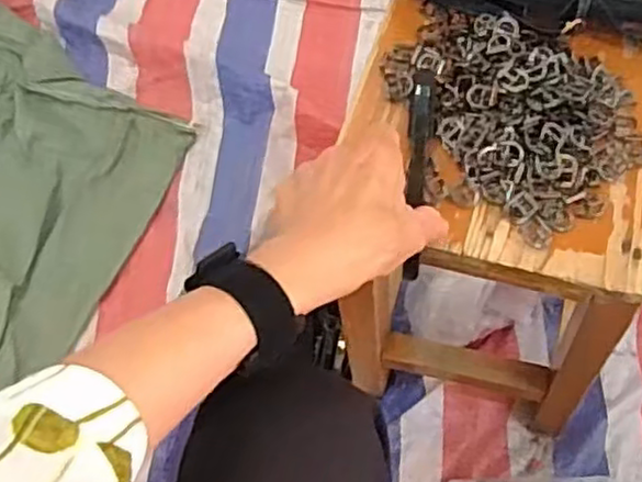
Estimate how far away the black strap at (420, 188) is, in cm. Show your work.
Opposite edges: (423, 69), (416, 278)
Real size ≈ 13.9 cm
Apparent size = √((423 - 416)² + (278 - 69)²) = 209 px
Focal length ≈ 750 px
Depth = focal length × real size / apparent size = 750 × 13.9 / 209 = 49.9 cm
